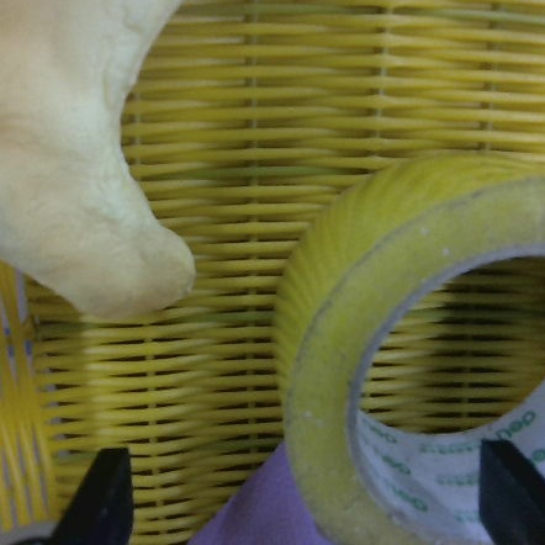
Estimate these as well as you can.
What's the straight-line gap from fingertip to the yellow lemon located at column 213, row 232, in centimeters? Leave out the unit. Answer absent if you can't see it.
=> absent
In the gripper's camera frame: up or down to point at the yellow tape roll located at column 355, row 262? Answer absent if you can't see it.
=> up
